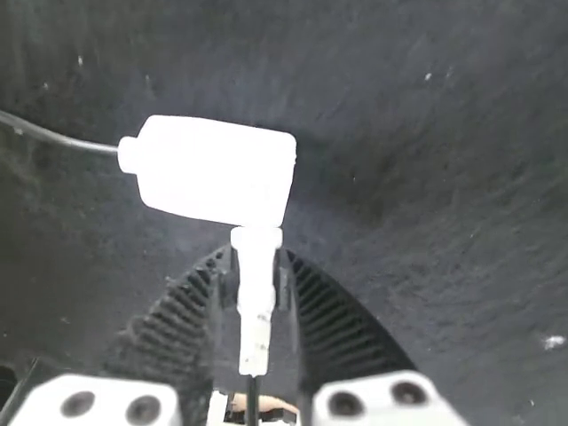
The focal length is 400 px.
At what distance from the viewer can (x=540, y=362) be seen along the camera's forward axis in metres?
0.20

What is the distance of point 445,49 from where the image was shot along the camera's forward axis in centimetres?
11.1

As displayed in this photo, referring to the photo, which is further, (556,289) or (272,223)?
(556,289)

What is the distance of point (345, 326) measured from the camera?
0.316ft

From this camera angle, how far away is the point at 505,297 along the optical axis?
0.570 feet

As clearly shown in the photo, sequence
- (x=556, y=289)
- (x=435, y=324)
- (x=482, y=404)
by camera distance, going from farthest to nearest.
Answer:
(x=482, y=404) > (x=435, y=324) > (x=556, y=289)

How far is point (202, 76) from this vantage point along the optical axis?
4.81 inches

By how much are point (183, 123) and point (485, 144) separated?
0.10 metres

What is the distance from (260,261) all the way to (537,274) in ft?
0.38

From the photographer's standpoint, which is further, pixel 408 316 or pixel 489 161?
pixel 408 316

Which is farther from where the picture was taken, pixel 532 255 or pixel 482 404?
pixel 482 404

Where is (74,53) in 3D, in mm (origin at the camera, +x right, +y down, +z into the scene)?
(-61, -46, 121)

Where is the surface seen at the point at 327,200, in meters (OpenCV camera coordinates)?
(0.018, -0.002, 0.148)

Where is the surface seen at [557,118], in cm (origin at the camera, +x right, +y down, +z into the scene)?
(8.4, -2.7, 12.1)

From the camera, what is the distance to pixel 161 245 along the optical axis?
0.17m

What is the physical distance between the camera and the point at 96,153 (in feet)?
0.47

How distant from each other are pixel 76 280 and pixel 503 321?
199mm

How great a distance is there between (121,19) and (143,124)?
3.3cm

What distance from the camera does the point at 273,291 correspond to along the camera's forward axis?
12.8 cm

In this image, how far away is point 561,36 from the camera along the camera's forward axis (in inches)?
4.20

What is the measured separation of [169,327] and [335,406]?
0.138 feet

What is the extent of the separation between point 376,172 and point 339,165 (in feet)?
0.04

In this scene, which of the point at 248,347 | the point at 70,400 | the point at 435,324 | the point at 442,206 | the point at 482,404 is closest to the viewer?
the point at 70,400
